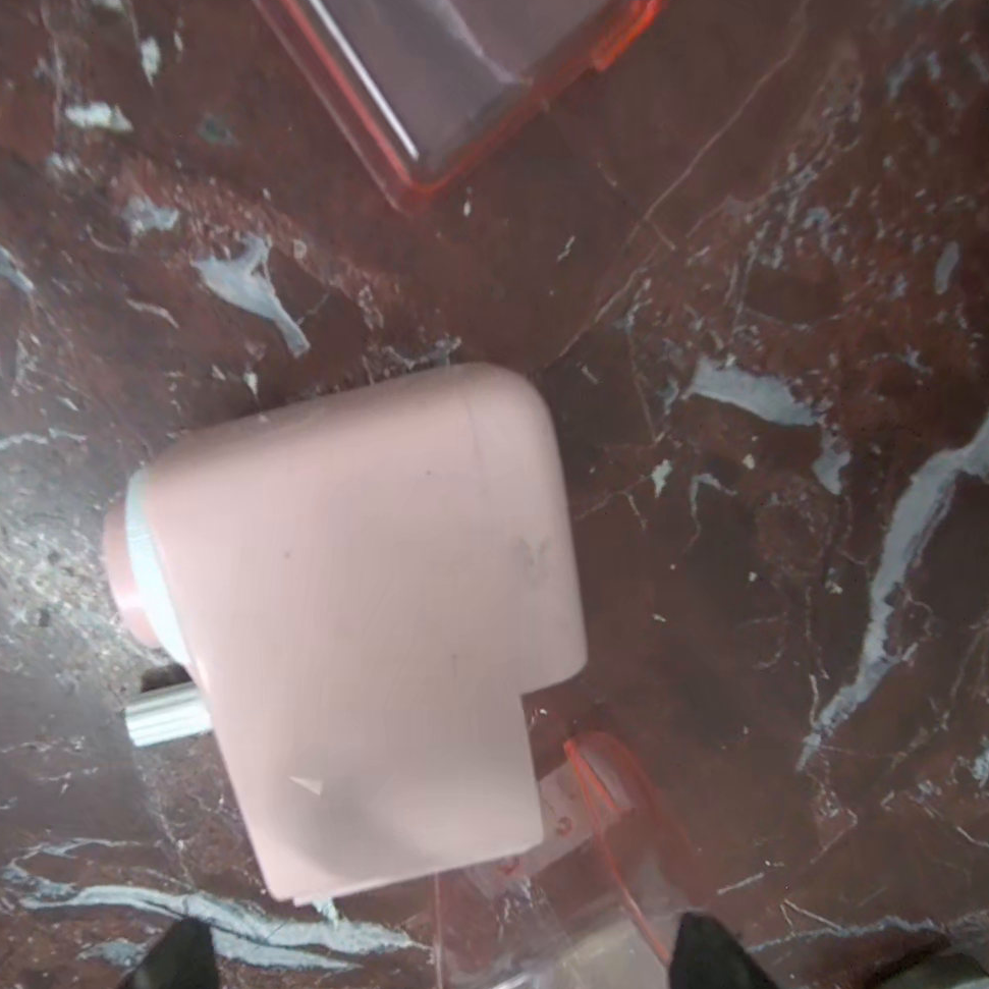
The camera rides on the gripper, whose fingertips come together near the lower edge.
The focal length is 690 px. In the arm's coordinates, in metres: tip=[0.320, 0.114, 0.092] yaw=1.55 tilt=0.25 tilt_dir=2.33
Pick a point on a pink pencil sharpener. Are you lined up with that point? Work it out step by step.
Pink pencil sharpener: pixel (359, 625)
Where the gripper would land: (421, 832)
Gap right in the picture ≈ -0.010 m
Gap up in the picture ≈ 0.037 m
Picture right, in the arm's axes = (cos(yaw), sin(yaw)) = (cos(1.55), sin(1.55)) = (0.021, 1.000)
Picture up, in the arm's axes = (-sin(yaw), cos(yaw)) = (-1.000, 0.021)
Move = gap right * picture right + gap up * picture up = -0.010 * (0.021, 1.000) + 0.037 * (-1.000, 0.021) = (-0.037, -0.009) m
New position = tip + move = (0.320, 0.114) + (-0.037, -0.009) = (0.283, 0.105) m
Length of the move = sqrt((-0.037)^2 + (-0.009)^2) = 0.038 m
Lined up (within 0.02 m)? 0.038 >= 0.02, so no
